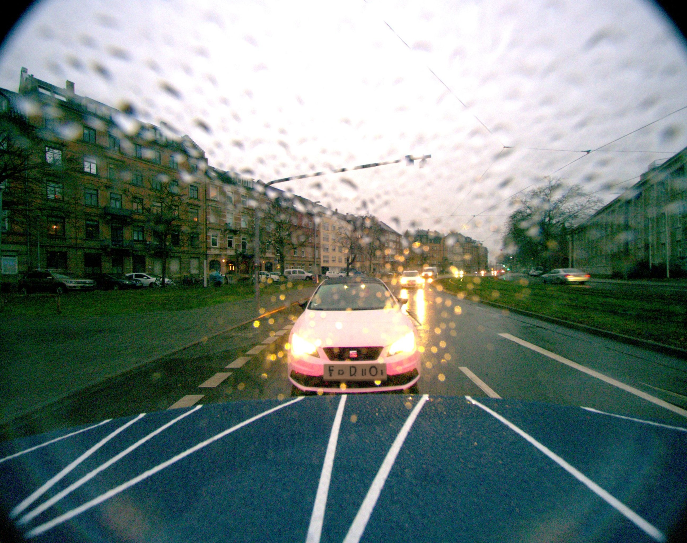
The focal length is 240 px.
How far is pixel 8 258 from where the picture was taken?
22.0 metres

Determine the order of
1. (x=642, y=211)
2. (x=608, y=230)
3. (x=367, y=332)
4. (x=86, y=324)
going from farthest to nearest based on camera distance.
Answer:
(x=608, y=230), (x=642, y=211), (x=86, y=324), (x=367, y=332)

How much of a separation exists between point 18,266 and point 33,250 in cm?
176

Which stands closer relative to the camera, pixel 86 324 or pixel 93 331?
pixel 93 331

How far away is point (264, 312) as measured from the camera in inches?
391

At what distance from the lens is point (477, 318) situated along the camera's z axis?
784 cm

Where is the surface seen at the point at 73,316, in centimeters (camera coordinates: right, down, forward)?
(-960, 151, 853)

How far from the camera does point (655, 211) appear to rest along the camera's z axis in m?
28.5

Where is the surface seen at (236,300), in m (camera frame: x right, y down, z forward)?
(-6.11, 1.49, 13.60)

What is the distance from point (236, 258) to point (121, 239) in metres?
14.8

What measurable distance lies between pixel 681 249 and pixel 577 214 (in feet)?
67.5

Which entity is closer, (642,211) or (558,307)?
(558,307)

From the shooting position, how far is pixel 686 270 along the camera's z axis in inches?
913

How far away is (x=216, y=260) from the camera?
39275 mm

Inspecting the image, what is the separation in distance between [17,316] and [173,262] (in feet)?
88.4

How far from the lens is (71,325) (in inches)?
291

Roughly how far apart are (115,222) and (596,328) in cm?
3987

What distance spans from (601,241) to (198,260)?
239ft

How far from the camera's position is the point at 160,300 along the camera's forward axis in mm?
13318

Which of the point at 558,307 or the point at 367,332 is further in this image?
the point at 558,307

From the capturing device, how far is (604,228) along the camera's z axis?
4607cm

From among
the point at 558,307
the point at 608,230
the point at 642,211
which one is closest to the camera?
the point at 558,307

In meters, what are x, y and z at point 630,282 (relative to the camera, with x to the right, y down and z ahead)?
(24.28, 0.69, 20.54)
